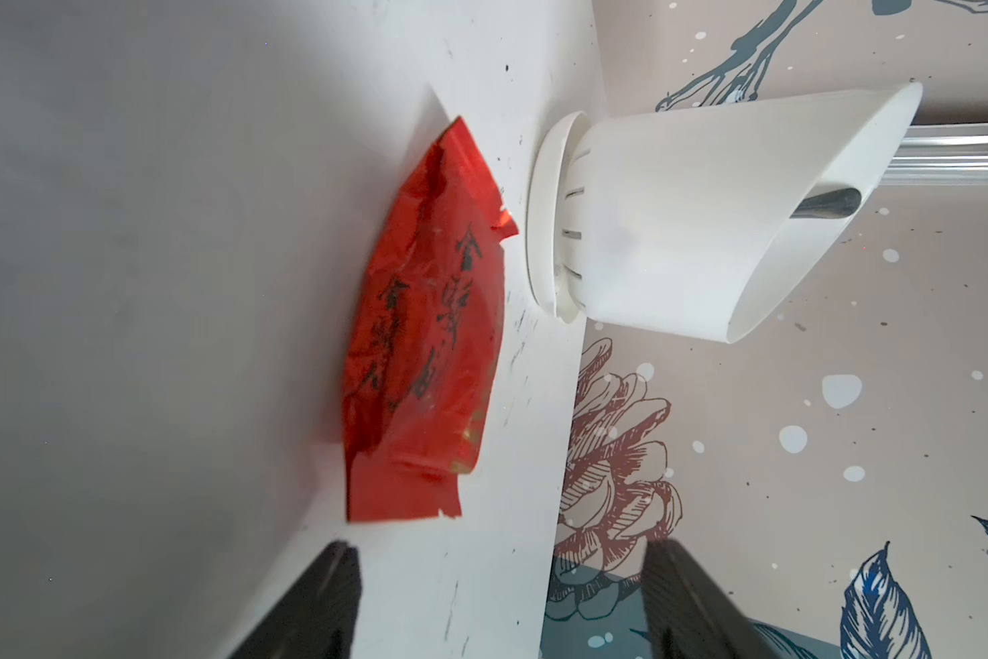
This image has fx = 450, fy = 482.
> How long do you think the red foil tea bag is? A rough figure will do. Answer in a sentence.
Judging from the image, the red foil tea bag is about 10 cm long.
